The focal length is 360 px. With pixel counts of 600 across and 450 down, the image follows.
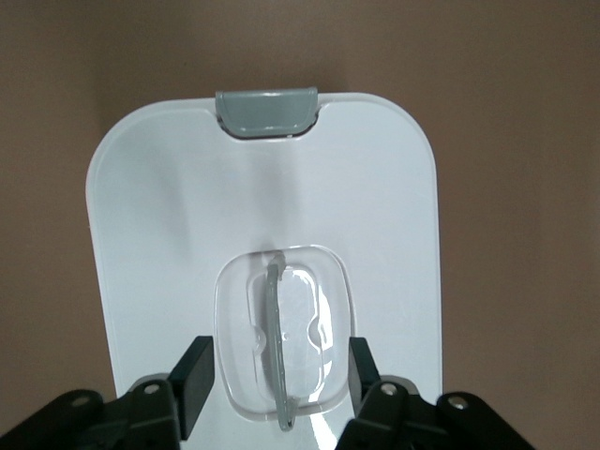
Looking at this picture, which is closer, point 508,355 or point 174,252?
point 174,252

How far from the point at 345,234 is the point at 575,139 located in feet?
1.176

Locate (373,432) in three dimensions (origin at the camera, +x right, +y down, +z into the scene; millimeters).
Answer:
(17, 49, 87)

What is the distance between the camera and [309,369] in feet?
0.881

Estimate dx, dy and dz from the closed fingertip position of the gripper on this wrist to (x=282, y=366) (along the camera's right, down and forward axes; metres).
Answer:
(-0.003, 0.030, 0.081)

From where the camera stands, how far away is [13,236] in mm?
362

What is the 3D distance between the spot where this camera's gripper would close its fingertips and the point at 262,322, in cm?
9.7

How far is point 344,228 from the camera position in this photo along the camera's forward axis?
0.253 m

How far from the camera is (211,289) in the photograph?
0.250 m

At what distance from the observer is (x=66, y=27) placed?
0.347 meters

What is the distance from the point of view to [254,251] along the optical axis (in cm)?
24.9

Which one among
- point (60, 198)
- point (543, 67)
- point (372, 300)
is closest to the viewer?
point (372, 300)

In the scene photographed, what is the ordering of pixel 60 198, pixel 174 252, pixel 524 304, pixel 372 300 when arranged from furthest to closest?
pixel 524 304
pixel 60 198
pixel 372 300
pixel 174 252

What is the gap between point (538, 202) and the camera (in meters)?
0.431

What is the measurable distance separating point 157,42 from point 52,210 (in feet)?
0.651

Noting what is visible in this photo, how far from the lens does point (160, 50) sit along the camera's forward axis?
1.181 ft

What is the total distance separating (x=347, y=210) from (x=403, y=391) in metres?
0.151

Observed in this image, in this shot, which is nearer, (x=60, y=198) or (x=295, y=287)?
(x=295, y=287)

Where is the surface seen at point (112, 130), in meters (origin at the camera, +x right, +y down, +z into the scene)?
(-0.119, -0.061, 0.224)

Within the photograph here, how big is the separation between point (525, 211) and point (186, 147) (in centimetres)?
39.5

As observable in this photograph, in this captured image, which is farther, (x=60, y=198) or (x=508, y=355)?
(x=508, y=355)

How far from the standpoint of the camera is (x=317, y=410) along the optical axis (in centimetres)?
27.3

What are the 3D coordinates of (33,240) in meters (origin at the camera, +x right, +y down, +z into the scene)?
(-0.273, 0.012, 0.364)

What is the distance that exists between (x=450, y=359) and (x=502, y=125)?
0.284m

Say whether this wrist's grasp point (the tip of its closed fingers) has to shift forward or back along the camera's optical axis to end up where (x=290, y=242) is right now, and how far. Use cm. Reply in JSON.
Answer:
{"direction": "forward", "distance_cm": 8.6}

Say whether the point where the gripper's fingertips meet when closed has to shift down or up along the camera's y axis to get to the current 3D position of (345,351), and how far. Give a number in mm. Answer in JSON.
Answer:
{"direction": "down", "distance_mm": 29}

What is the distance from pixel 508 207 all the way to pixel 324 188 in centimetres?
29.1
